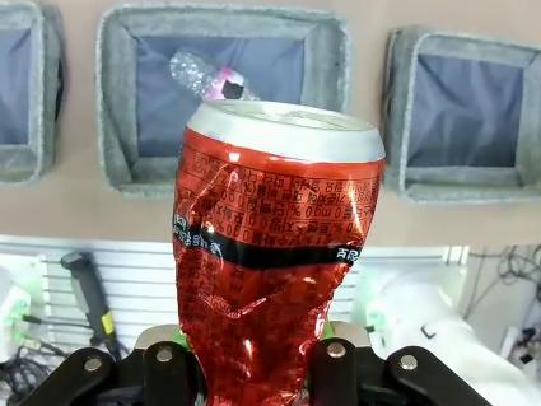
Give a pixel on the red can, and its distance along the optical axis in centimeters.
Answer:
(270, 287), 10.3 centimeters

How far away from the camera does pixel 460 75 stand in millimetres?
612

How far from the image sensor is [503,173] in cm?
67.0

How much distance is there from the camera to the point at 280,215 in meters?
0.097

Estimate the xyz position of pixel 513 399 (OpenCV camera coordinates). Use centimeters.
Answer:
(34.2, 27.3, 54.3)

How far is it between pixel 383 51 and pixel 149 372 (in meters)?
0.578

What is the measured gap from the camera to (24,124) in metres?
0.543

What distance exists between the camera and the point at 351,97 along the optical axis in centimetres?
60.3

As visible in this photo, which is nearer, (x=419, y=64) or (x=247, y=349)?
(x=247, y=349)

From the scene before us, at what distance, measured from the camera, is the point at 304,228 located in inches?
3.90

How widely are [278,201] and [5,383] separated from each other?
3.258 feet

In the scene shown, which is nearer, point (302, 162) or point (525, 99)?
point (302, 162)

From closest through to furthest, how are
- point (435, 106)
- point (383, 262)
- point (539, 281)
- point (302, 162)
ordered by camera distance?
1. point (302, 162)
2. point (435, 106)
3. point (383, 262)
4. point (539, 281)

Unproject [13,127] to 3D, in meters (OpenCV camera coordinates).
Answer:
(-0.341, -0.098, 0.542)

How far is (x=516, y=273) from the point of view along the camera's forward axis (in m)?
1.837

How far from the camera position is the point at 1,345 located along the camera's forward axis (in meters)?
0.704

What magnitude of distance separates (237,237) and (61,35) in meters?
0.540

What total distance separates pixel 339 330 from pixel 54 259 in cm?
74.7
